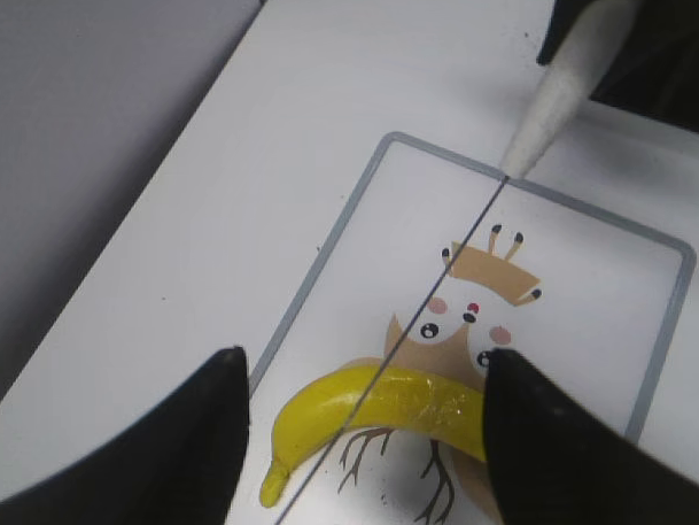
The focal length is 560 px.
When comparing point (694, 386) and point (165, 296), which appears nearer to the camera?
point (694, 386)

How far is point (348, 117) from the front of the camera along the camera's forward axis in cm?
40.1

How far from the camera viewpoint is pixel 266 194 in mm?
392

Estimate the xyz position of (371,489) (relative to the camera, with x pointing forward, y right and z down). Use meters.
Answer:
(0.327, 0.012, 0.129)

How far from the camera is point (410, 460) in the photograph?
0.329m

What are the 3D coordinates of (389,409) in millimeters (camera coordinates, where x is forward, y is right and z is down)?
(306, 22, 79)

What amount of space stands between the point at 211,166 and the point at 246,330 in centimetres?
12.3

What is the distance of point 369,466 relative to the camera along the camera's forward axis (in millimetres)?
330

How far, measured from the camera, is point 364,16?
0.423m

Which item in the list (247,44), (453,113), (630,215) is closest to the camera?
(630,215)

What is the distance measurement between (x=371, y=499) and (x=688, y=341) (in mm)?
206

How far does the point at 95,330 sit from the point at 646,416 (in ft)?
1.129

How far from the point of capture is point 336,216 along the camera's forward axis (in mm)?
379

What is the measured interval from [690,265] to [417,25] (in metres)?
0.248

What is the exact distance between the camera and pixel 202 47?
0.440 meters

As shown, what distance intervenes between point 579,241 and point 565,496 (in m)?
0.297

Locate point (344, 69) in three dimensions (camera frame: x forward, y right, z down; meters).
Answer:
(0.413, -0.003, -0.143)

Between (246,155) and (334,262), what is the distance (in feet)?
0.347

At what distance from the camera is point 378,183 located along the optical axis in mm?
382

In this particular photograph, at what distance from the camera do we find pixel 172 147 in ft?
1.353

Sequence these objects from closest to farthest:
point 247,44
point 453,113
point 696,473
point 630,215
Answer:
point 696,473
point 630,215
point 453,113
point 247,44

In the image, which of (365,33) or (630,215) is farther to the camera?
(365,33)

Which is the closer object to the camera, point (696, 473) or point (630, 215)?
point (696, 473)
